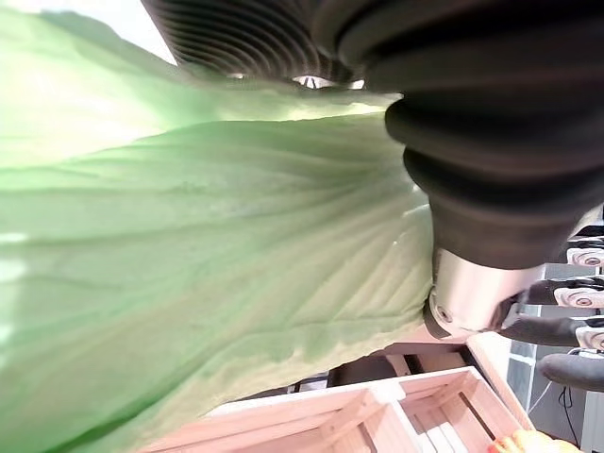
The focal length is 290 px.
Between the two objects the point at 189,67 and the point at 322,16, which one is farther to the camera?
the point at 189,67

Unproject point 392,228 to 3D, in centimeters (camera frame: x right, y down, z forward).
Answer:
(3.4, -0.6, 12.3)

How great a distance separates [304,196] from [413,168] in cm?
4.1

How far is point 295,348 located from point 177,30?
99 mm

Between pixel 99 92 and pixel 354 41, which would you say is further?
pixel 99 92

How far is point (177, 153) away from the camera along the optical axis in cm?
9.7

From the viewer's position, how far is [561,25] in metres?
0.036

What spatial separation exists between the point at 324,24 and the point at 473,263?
80 mm

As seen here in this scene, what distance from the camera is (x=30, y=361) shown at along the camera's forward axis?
65 mm

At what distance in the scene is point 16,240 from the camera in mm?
74

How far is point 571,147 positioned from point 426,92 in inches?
1.13

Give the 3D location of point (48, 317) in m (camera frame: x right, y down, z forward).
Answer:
(-0.064, 0.018, 0.073)

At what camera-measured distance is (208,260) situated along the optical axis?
0.319 ft

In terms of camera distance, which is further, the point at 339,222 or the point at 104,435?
the point at 339,222

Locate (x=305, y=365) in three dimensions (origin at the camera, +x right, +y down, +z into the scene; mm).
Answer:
(-1, 41, 99)

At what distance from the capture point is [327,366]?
4.56 inches

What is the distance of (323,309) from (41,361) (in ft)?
0.253

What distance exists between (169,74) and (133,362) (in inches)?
3.62

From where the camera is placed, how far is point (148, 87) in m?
0.099

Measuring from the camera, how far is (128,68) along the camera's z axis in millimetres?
93

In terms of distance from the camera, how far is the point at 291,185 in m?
0.109
